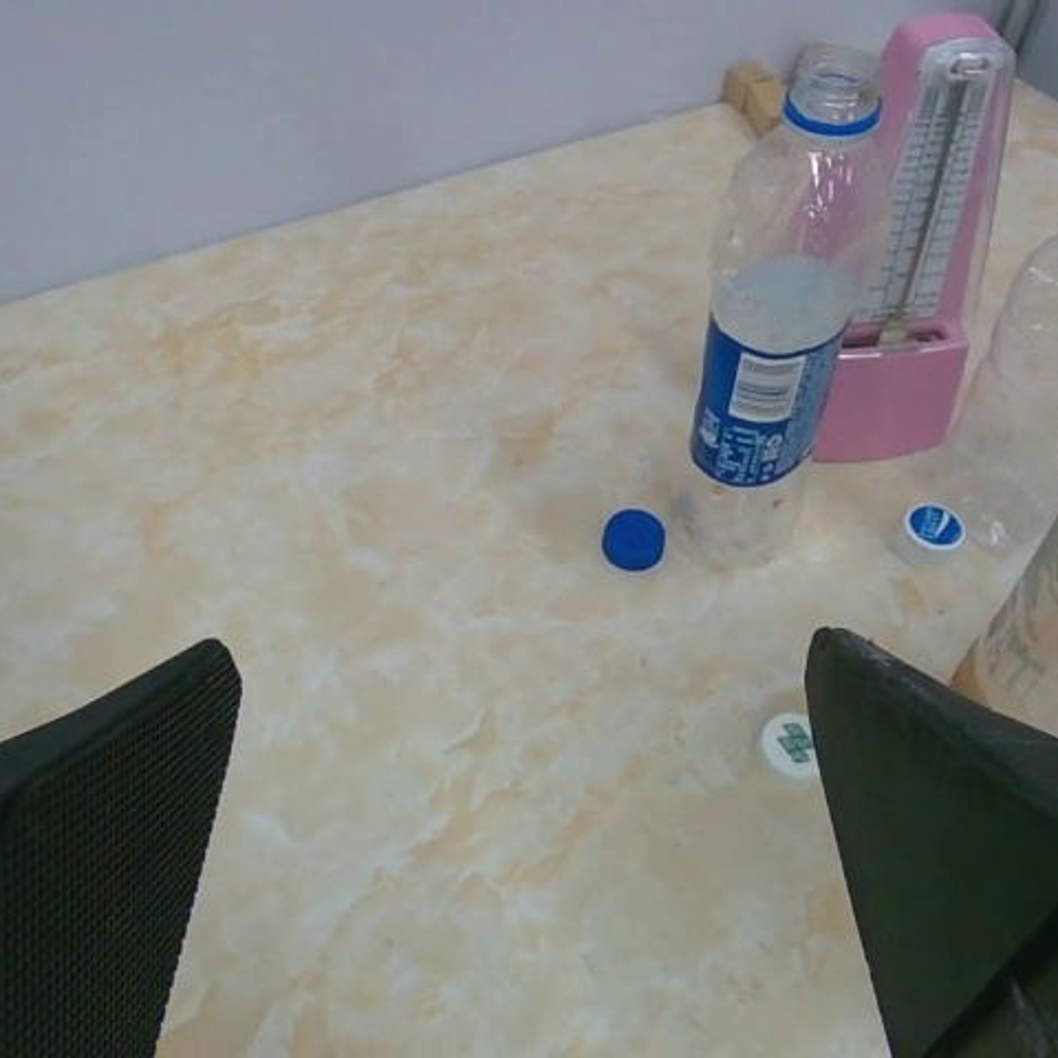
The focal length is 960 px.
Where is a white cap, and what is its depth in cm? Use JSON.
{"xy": [926, 538], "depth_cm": 45.7}
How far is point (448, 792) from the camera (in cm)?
39.3
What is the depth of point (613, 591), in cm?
45.4
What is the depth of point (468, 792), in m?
0.393
